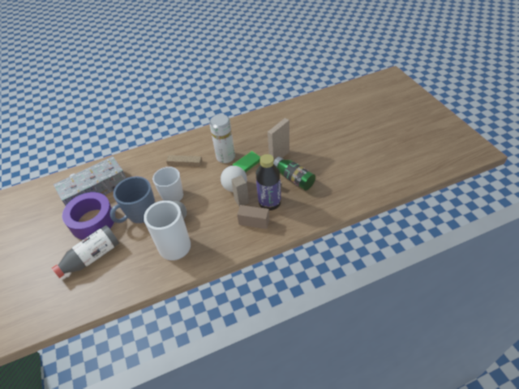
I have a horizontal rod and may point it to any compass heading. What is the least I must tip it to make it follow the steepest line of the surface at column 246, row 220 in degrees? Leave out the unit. 89
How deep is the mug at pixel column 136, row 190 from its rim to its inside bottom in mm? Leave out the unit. 81
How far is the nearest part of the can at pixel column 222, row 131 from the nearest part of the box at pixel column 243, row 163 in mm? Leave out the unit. 19
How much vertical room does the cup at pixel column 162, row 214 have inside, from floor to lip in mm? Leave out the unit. 119
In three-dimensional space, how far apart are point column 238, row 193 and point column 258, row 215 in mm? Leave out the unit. 77
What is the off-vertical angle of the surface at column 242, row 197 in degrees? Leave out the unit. 1
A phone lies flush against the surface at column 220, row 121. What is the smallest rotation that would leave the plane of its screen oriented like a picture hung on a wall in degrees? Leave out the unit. 88
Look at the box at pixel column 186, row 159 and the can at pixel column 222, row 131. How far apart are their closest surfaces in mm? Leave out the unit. 40
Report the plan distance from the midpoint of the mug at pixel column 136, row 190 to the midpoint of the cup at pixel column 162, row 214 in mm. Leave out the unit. 147
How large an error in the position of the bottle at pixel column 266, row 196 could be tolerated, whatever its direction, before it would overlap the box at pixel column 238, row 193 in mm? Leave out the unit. 23
